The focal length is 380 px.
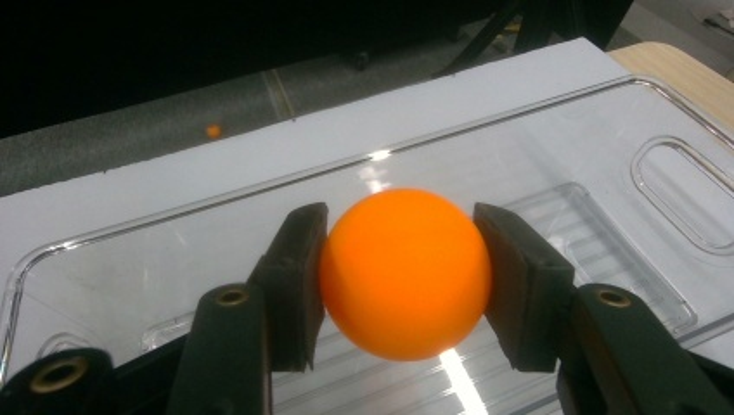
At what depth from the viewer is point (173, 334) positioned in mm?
177

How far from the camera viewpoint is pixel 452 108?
268 millimetres

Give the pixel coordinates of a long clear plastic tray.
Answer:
(606, 130)

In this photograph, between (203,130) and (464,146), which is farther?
(203,130)

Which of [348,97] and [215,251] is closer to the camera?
[215,251]

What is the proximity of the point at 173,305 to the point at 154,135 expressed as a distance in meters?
1.187

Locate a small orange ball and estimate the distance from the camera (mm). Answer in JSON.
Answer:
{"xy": [213, 130], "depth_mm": 1194}

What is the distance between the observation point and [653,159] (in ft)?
0.762

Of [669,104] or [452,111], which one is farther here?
[452,111]

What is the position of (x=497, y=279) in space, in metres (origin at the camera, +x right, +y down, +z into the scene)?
(0.029, 0.016, 0.082)

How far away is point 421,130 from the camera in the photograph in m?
0.256

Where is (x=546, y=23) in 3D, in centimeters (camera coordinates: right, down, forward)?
(58.8, -60.2, 122.2)

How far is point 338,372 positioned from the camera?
0.543 feet

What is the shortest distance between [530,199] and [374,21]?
1.253 metres

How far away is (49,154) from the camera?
114.9 centimetres

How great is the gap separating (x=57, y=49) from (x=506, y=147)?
1.241 m

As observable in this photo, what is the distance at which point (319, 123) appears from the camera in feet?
0.857

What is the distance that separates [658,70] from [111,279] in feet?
1.357

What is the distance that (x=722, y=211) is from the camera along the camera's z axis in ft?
0.687
